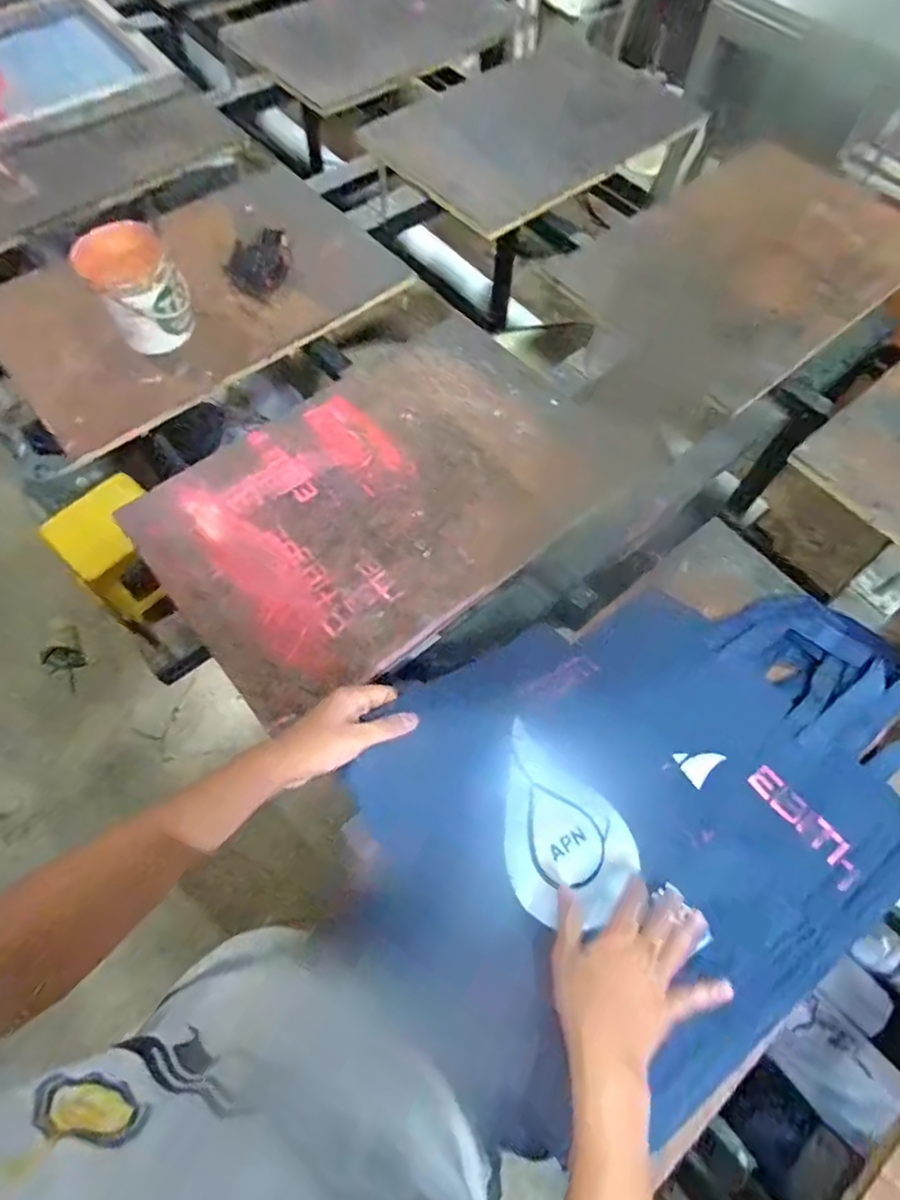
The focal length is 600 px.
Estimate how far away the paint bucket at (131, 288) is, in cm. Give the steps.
Opposite edges: (97, 226), (179, 348)
Real size ≈ 21.5 cm
Apparent size = √((179 − 97)² + (348 − 226)²) = 147 px
Depth = focal length × real size ÷ apparent size = 600 × 21.5 ÷ 147 = 87.8 cm
